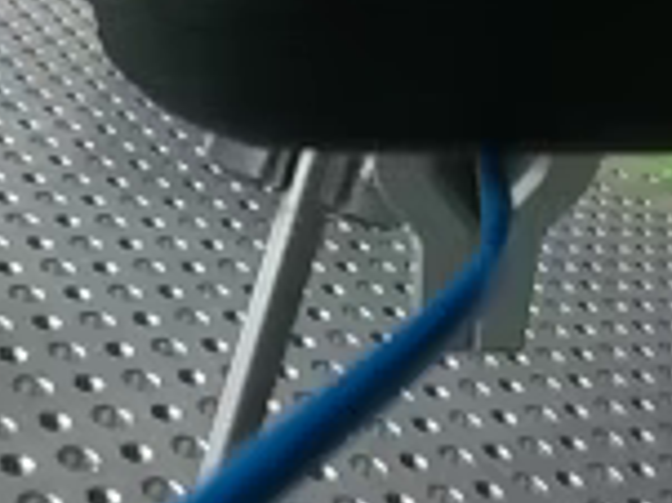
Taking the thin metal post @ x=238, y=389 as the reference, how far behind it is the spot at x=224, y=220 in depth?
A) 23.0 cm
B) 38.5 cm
A
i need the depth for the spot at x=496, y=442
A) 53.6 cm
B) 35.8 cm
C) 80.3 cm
B
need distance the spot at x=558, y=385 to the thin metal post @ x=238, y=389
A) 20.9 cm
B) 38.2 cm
A
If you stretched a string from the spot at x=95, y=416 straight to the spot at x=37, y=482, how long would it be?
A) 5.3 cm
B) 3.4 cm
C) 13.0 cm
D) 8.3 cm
B
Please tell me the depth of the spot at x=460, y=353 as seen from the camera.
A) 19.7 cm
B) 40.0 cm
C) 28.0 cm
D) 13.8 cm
B
